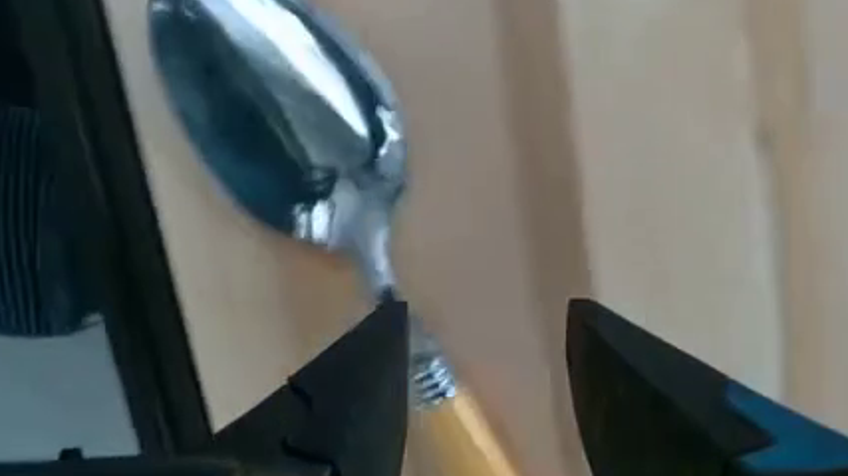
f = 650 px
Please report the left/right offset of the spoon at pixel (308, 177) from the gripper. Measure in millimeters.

left by 35 mm

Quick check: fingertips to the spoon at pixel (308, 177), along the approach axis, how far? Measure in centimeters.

approx. 2.9 cm

